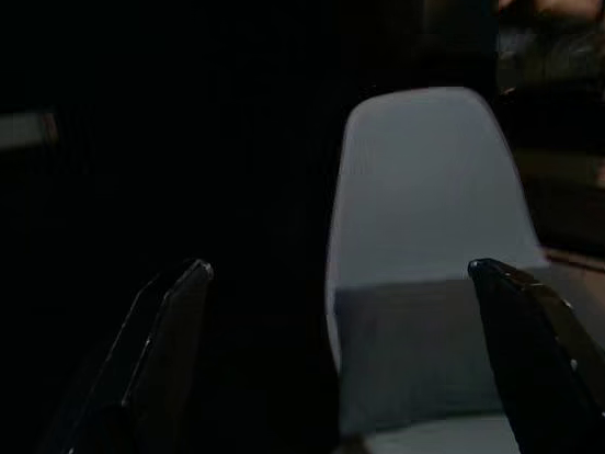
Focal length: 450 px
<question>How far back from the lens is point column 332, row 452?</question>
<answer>It's about 1058 millimetres away.</answer>
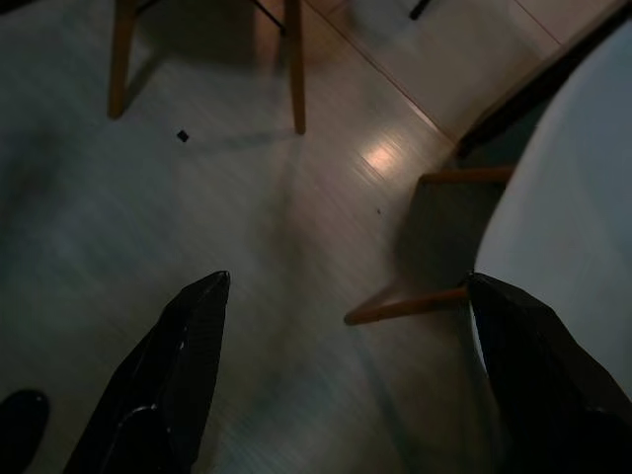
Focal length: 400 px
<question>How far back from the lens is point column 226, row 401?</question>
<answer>It's about 681 millimetres away.</answer>
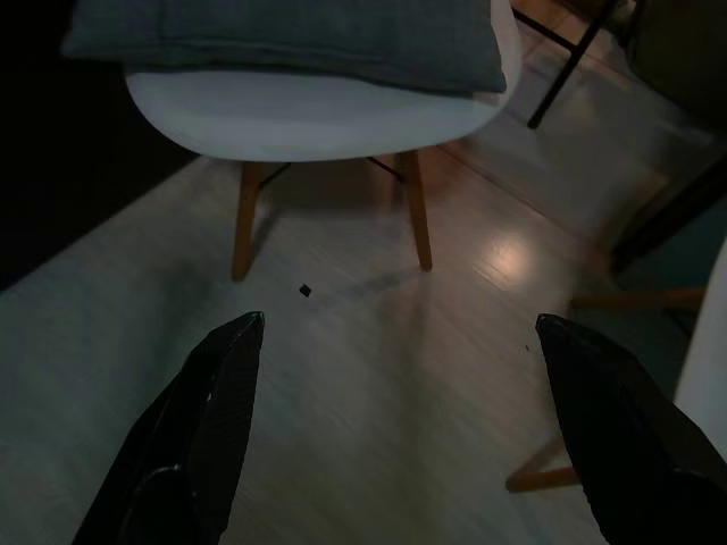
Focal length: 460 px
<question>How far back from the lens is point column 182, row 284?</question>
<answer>It's about 848 millimetres away.</answer>
